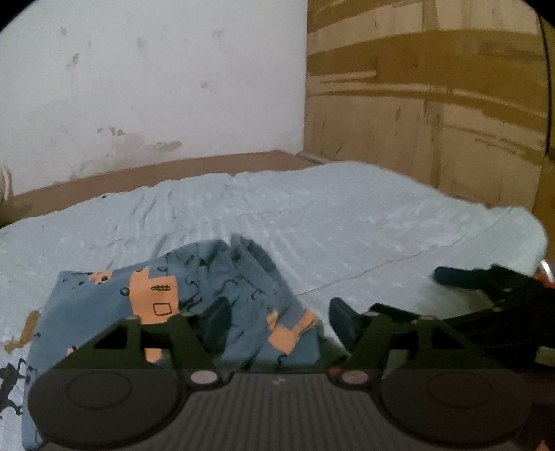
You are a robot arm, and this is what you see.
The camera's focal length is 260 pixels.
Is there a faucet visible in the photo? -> No, there is no faucet visible in the photo.
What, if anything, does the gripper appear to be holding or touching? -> Dark blue-grey patterned fabric
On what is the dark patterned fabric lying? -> On the pale bedcover
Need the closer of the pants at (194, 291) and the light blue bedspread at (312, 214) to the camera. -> the pants
